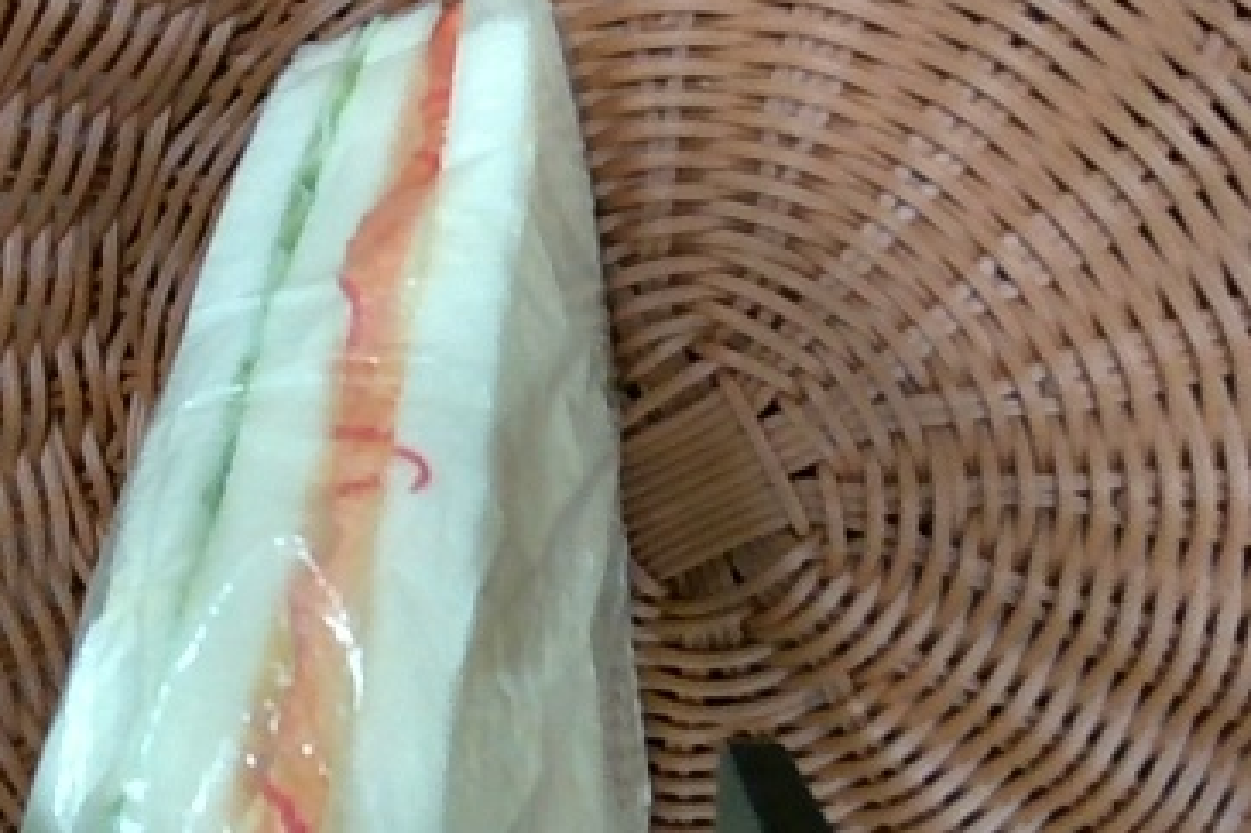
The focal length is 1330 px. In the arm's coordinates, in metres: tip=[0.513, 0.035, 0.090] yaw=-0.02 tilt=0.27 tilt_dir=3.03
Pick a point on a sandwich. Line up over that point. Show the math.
Sandwich: pixel (361, 594)
Spot straight below the gripper: (339, 762)
Offset right in the image ≈ 0.007 m
Offset up in the image ≈ 0.026 m
Image right, in the arm's axes = (cos(yaw), sin(yaw)) = (cos(-0.02), sin(-0.02)) = (1.000, -0.020)
Image up, in the arm's axes = (-sin(yaw), cos(yaw)) = (0.020, 1.000)
Move = offset right × image right + offset up × image up = 0.007 × (1.000, -0.020) + 0.026 × (0.020, 1.000) = (0.008, 0.026) m
New position = tip + move = (0.513, 0.035) + (0.008, 0.026) = (0.521, 0.061) m
Length of the move = √(0.008² + 0.026²) = 0.027 m
Lined up before the move (within 0.02 m)? 0.027 ≥ 0.02, so no
